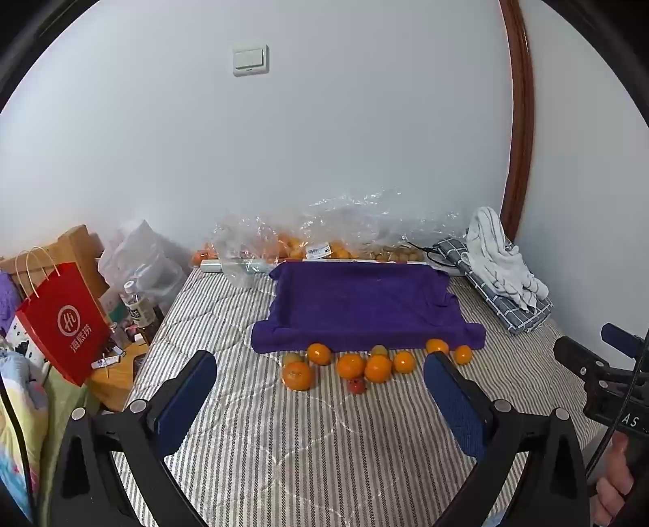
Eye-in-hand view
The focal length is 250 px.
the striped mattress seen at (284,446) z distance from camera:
25.3 centimeters.
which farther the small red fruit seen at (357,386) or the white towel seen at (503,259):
The white towel.
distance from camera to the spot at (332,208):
61.5 centimeters.
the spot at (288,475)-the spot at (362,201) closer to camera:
The spot at (288,475).
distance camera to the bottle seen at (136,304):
46.7 centimeters.
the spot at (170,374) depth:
32.6 centimeters.
